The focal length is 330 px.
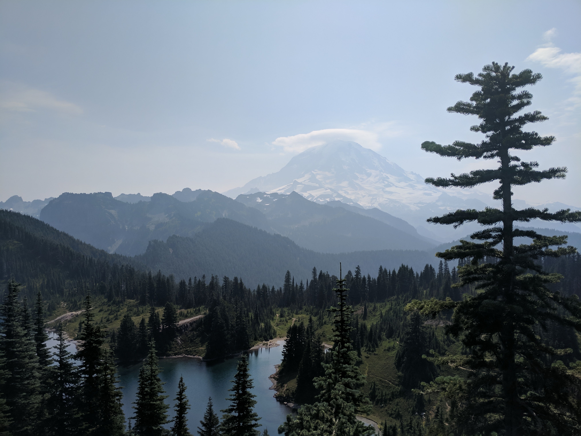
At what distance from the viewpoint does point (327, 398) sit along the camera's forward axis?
22797 millimetres

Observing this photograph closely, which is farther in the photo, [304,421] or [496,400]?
[304,421]

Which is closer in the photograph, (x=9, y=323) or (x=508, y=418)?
(x=508, y=418)

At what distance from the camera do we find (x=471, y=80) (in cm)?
1967

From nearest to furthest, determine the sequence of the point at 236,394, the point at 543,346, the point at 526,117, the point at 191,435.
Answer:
the point at 543,346
the point at 526,117
the point at 236,394
the point at 191,435

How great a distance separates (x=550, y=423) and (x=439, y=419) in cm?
498

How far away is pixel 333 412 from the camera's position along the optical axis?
2098 cm

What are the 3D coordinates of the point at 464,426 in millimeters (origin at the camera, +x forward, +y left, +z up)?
(16812, -8775, -10502)

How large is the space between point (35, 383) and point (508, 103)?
59.5m

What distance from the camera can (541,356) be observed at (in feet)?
54.9

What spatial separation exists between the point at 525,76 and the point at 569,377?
15553 mm

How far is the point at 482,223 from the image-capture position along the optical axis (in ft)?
57.4

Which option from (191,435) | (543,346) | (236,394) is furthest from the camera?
(191,435)

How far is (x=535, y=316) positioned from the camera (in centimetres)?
1611

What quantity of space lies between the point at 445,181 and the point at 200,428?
56.4m

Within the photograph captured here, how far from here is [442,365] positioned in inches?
816

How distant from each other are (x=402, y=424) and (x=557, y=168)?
262ft

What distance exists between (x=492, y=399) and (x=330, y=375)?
1006 centimetres

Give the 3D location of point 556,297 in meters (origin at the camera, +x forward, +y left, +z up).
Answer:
(16.08, -12.81, -3.84)

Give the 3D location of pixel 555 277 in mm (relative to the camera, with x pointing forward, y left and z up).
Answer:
(16297, -12932, -2917)

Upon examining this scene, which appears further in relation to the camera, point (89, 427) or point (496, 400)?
point (89, 427)

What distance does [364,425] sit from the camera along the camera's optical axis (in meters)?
20.4

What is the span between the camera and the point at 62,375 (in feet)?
122
